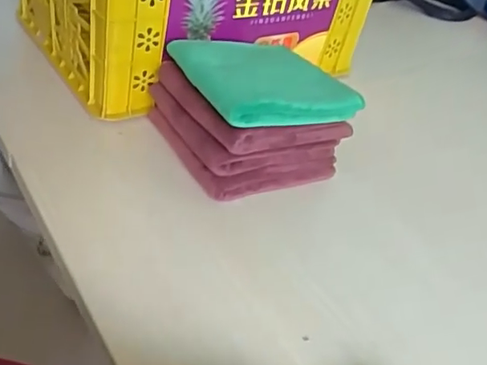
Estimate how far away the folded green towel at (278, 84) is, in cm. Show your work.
Opposite edges: (167, 44), (364, 107)
Real size ≈ 23.7 cm
Size in pixels = sqrt((364 - 167)^2 + (107 - 44)^2) = 207 px
Focal length ≈ 550 px
Distance = focal length * real size / size in pixels = 550 * 23.7 / 207 = 63.0 cm
